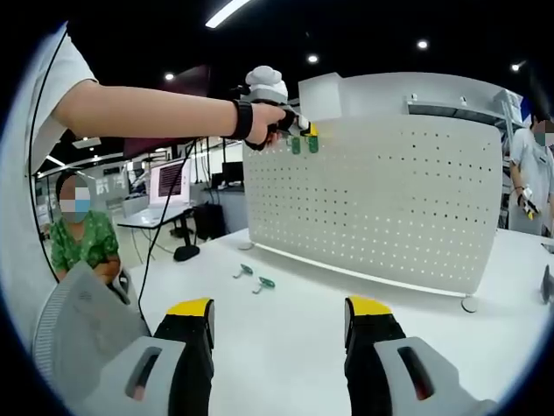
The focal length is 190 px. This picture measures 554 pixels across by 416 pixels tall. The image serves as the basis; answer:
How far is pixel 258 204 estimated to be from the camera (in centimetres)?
58.8

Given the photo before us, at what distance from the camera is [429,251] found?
0.919 feet

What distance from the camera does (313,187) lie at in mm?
444

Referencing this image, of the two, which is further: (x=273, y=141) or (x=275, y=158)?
(x=275, y=158)

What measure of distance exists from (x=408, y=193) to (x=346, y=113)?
8.776 feet

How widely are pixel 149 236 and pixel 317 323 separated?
3.555 meters

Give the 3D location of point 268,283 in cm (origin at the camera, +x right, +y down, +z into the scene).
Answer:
(-2.0, 17.0, 39.4)

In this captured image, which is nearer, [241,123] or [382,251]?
[241,123]

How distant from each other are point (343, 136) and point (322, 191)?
14.0 cm

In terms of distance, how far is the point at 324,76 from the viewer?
2.315m

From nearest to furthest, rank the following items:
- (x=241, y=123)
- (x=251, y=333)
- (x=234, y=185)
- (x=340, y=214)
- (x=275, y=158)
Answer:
(x=241, y=123), (x=251, y=333), (x=340, y=214), (x=275, y=158), (x=234, y=185)

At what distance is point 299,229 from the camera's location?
1.636 ft

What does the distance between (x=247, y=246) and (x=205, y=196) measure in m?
2.577

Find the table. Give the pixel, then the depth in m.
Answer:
(285, 330), 0.264 m

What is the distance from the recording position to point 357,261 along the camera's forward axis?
0.399 m

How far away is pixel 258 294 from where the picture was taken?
368 mm

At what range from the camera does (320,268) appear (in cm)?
46.2

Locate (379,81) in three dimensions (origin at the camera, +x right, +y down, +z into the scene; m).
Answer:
(1.523, -1.934, 1.978)
